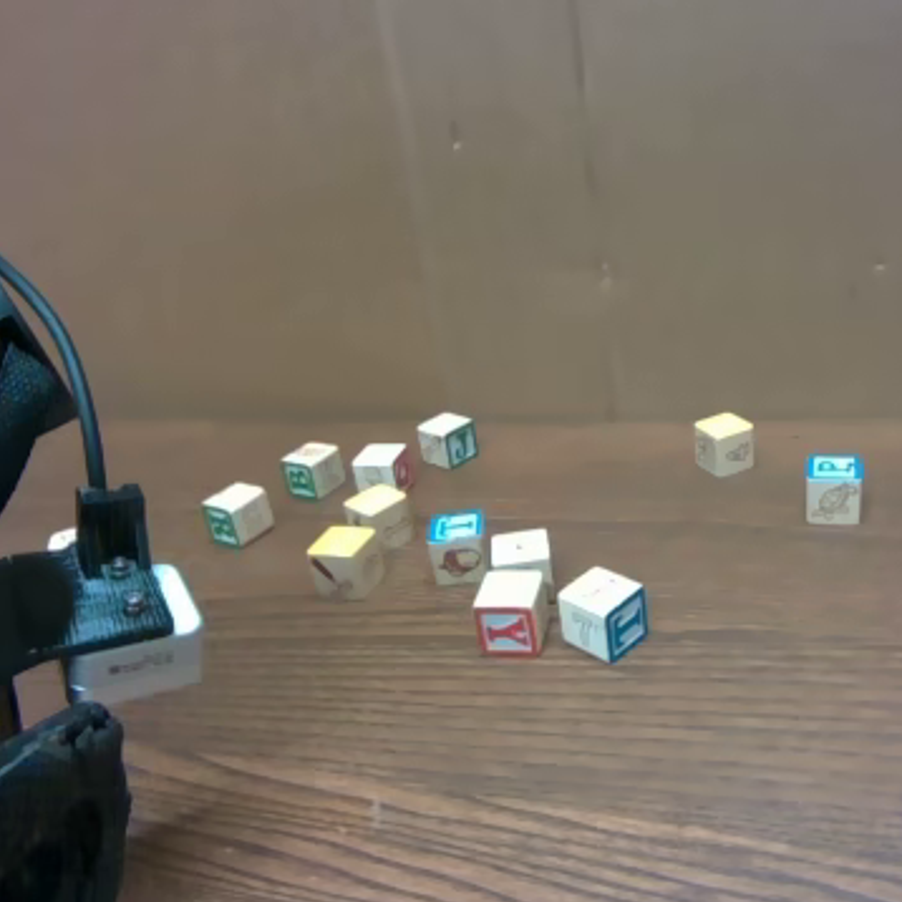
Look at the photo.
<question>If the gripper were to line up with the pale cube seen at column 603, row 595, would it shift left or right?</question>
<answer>right</answer>
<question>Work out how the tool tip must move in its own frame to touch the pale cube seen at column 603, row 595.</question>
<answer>right 2.4 cm; down 15.4 cm; forward 25.5 cm</answer>
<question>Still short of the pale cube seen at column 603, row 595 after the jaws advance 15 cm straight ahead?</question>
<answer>yes</answer>
